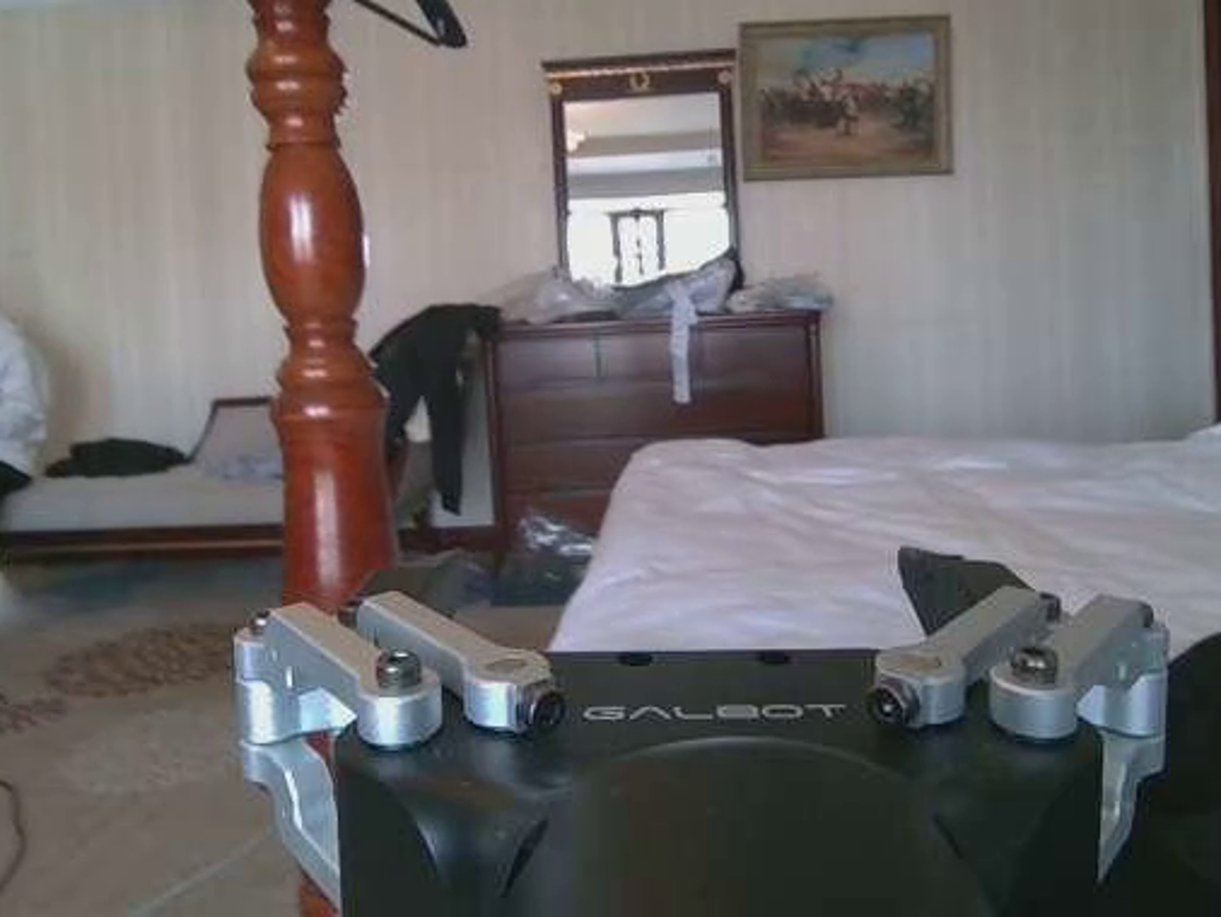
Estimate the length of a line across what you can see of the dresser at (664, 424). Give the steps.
True size ≈ 114.6 cm
Endpoints: (491, 433), (821, 416)
Apparent size = √((821 − 491)² + (433 − 416)²) = 330 px
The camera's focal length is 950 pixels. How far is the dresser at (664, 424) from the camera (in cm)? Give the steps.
Depth = focal length × true size / apparent size = 950 × 114.6 / 330 = 329.9 cm
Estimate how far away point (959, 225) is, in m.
3.691
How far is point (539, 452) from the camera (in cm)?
332.5
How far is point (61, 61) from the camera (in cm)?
386.4
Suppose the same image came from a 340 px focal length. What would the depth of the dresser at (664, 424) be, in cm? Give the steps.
Depth = focal length × true size / apparent size = 340 × 114.6 / 330 = 118.1 cm
